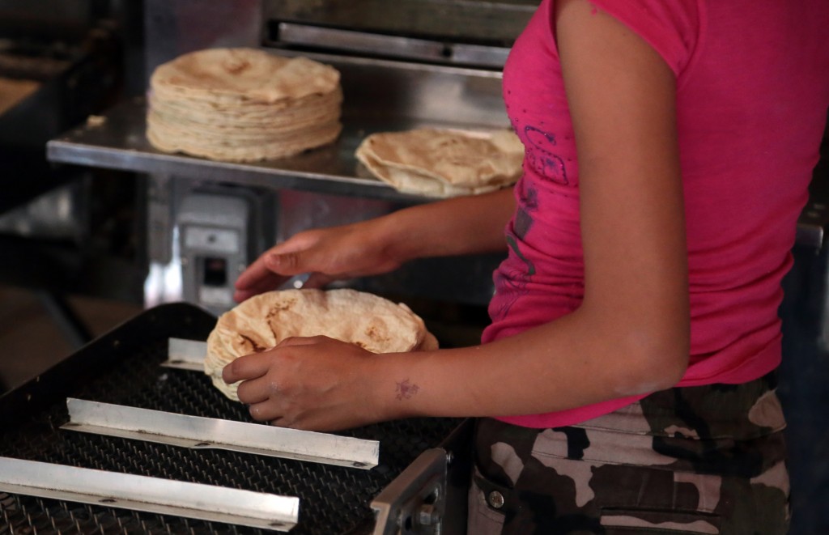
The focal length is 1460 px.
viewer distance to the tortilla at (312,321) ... 150.8 centimeters
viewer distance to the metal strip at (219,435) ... 127.5 centimeters
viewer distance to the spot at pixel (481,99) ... 213.4 centimeters
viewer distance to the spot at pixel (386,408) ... 124.3 centimeters
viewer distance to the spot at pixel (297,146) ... 197.8 centimeters
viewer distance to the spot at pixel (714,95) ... 113.6 centimeters
